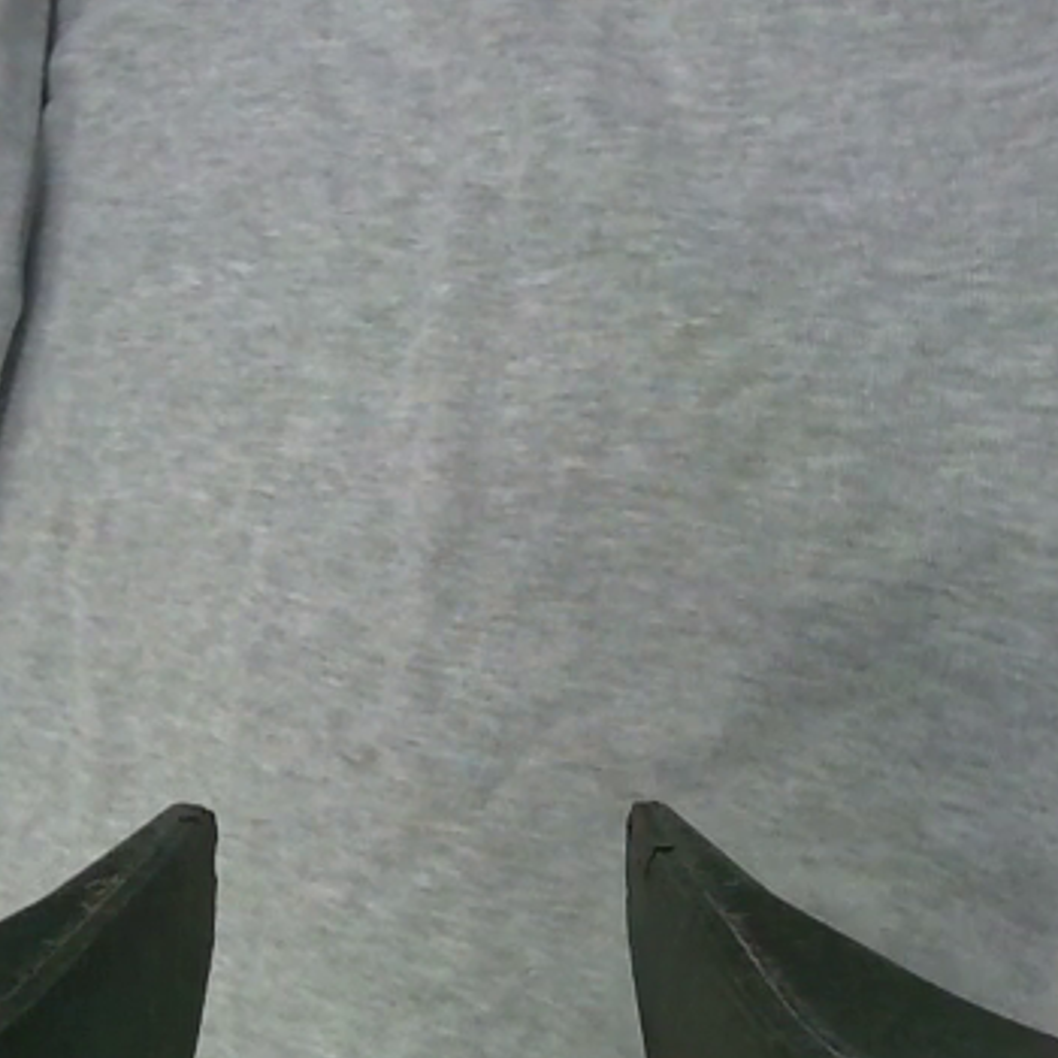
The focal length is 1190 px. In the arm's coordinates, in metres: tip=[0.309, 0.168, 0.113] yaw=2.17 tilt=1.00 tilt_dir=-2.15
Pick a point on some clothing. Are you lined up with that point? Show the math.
Clothing: at (418, 409)
Spot straight below the gripper: (683, 784)
Error right in the picture: about -0.059 m
Error up in the picture: about 0.080 m
Picture right, in the arm's axes = (cos(yaw), sin(yaw)) = (cos(2.17), sin(2.17)) = (-0.564, 0.826)
Picture up, in the arm's axes = (-sin(yaw), cos(yaw)) = (-0.826, -0.564)
Move = error right * picture right + error up * picture up = -0.059 * (-0.564, 0.826) + 0.080 * (-0.826, -0.564) = (-0.033, -0.094) m
Target = tip + move = (0.309, 0.168) + (-0.033, -0.094) = (0.276, 0.074) m
Length of the move = sqrt((-0.033)^2 + (-0.094)^2) = 0.100 m
Lined up (within 0.02 m)? 0.100 >= 0.02, so no
